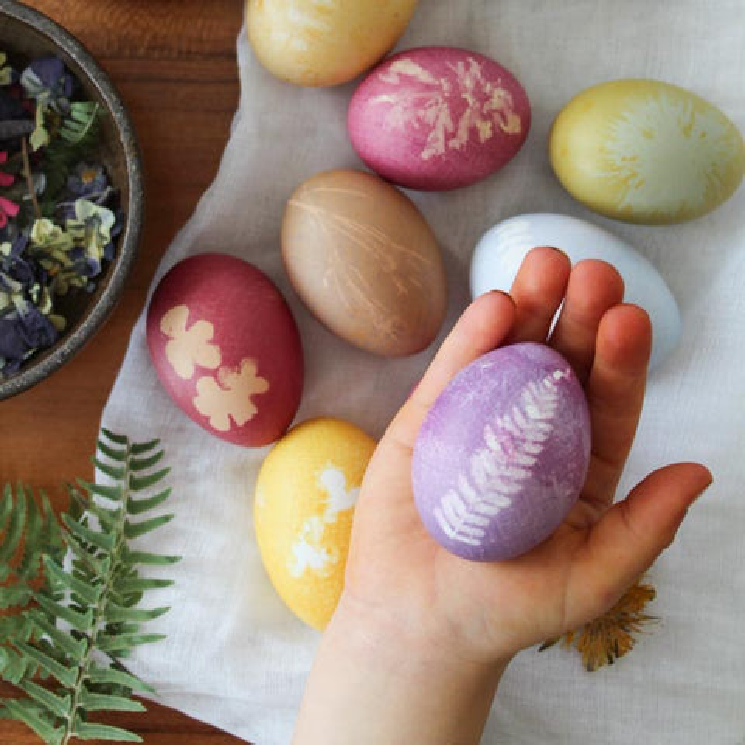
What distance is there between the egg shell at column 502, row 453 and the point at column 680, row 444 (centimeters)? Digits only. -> 10.8
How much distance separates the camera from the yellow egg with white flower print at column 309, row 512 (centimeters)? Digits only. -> 38.2
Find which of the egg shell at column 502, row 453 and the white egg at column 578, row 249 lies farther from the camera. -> white egg
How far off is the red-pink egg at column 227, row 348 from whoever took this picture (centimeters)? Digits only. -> 37.7
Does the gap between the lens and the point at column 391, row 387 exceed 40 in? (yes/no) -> no
